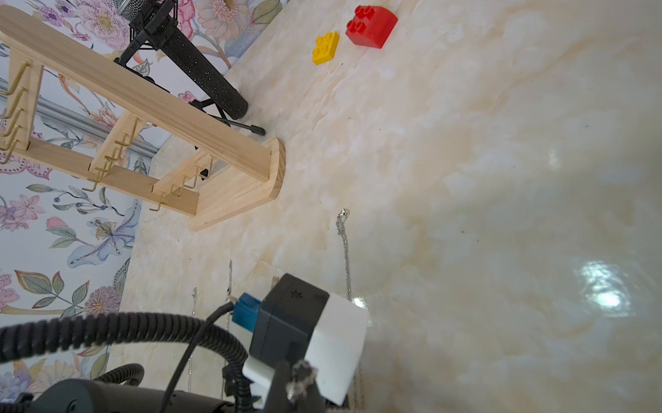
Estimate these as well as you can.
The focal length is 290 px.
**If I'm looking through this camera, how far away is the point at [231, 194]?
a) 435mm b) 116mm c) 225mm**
a

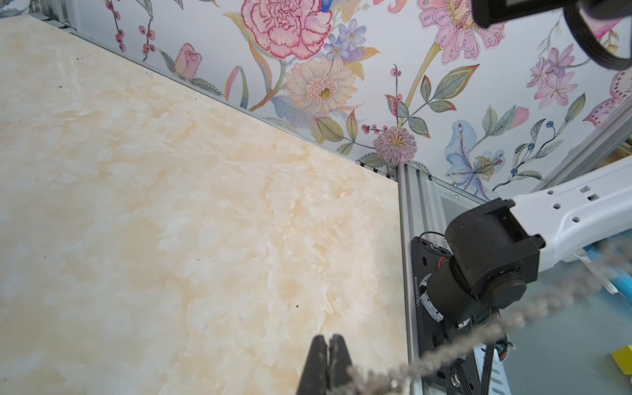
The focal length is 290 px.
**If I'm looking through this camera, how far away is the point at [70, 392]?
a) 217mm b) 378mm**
a

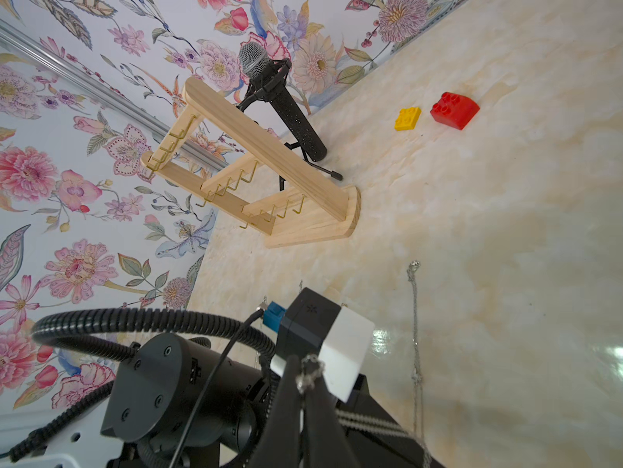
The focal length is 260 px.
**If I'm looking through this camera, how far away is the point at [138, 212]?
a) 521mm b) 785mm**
b

